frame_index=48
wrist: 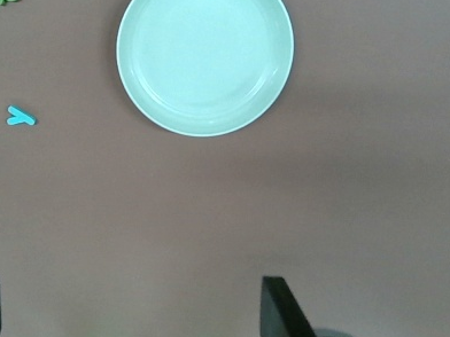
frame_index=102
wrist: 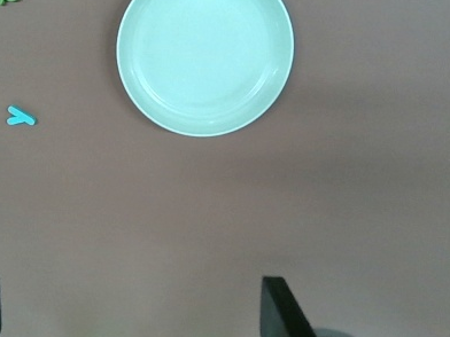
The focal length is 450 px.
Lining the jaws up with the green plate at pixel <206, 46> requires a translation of 63 mm right and 109 mm up.
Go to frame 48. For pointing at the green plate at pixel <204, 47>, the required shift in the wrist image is up.
